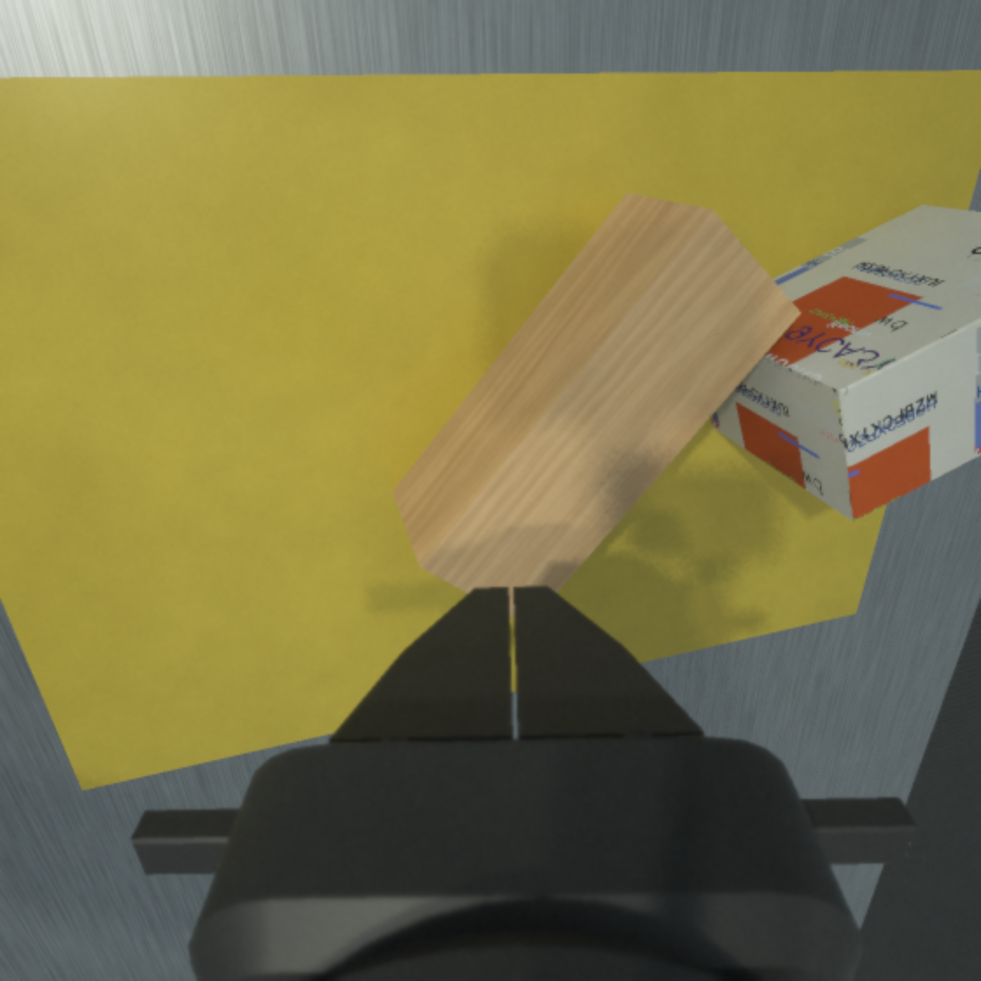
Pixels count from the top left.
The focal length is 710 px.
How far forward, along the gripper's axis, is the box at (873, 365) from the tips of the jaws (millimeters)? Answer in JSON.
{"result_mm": 87}
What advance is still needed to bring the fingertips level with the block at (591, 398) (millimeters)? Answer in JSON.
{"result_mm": 91}
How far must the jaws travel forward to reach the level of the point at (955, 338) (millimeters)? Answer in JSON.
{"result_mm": 90}
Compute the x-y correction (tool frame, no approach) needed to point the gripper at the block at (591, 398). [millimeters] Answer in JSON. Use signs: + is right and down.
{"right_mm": 28, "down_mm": -19}
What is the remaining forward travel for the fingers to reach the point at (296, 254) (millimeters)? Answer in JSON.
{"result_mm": 121}
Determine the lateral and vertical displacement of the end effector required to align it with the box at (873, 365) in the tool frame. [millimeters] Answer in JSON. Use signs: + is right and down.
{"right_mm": 116, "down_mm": -31}
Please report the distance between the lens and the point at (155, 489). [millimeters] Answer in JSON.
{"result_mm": 265}
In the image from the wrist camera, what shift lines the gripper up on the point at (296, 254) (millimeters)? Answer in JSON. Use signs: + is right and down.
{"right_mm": -73, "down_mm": -59}
